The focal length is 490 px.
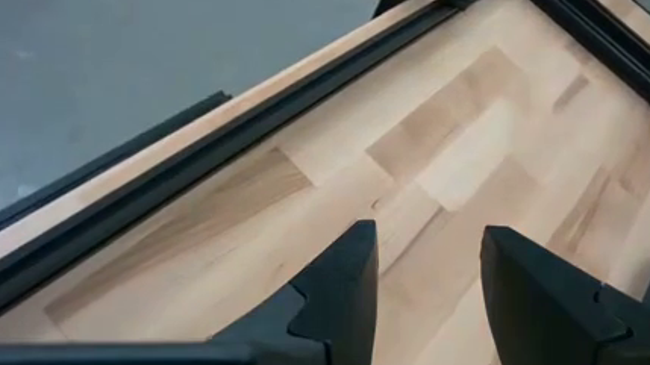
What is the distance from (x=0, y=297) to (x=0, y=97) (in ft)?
3.883

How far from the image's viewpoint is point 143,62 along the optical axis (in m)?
1.400

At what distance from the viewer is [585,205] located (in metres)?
0.428

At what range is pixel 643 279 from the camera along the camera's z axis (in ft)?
1.325

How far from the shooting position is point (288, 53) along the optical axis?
5.037 ft

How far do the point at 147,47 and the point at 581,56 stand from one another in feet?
3.994

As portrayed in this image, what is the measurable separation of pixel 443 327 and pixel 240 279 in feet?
0.466

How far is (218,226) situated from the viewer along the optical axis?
1.101 ft

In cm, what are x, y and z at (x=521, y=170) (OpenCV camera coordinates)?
(17.9, -1.1, 42.8)

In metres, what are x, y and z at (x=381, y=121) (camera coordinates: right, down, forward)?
(0.048, -0.051, 0.411)

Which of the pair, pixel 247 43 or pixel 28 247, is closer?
pixel 28 247

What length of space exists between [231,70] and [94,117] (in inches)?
14.91

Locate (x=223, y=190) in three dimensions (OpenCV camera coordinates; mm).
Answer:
(-68, 5, 348)

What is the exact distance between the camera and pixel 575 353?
61 mm

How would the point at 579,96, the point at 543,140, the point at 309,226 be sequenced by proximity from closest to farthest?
the point at 309,226 → the point at 543,140 → the point at 579,96

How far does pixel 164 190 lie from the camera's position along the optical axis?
32.7cm

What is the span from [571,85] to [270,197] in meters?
0.362

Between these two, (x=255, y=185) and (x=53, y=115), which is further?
(x=53, y=115)

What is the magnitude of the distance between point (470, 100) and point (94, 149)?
106.1 cm

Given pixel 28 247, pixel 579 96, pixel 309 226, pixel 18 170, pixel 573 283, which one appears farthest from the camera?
pixel 18 170

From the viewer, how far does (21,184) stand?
1184 millimetres

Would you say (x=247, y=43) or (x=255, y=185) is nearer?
(x=255, y=185)

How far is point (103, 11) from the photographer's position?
145.0 cm
